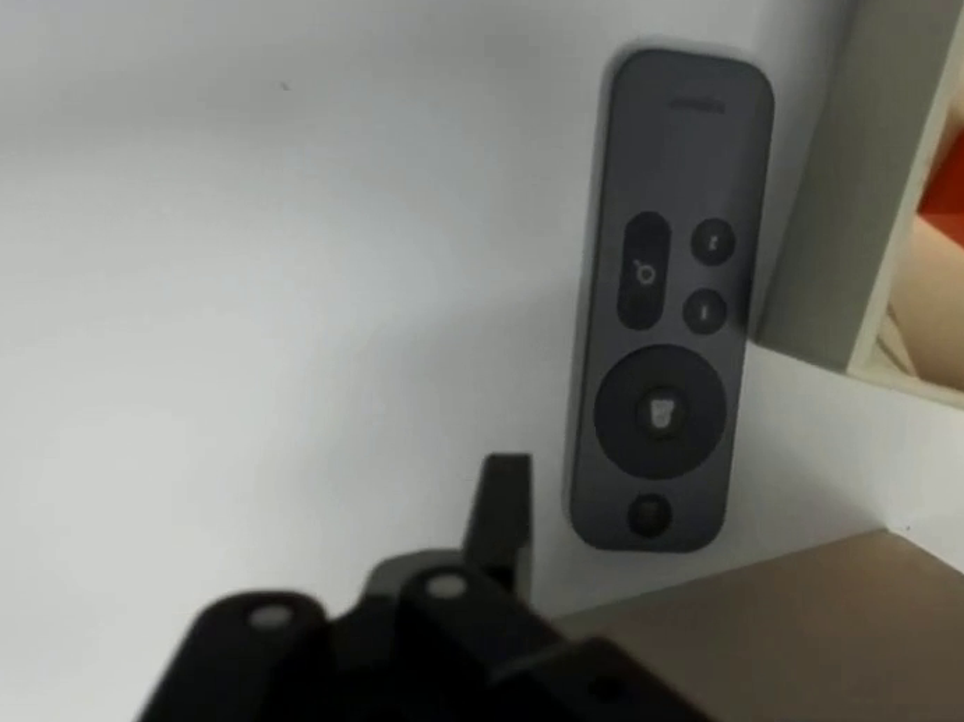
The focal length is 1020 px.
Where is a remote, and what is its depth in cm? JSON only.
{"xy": [673, 184], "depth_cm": 28.2}
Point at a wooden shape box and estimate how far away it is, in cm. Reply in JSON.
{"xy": [853, 616], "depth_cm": 26.2}
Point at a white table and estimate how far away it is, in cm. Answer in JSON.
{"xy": [237, 367], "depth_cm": 27.5}
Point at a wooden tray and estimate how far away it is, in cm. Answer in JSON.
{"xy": [874, 158], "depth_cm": 25.5}
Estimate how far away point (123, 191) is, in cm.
26.3
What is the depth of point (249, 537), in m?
0.283
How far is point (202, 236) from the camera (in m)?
0.268
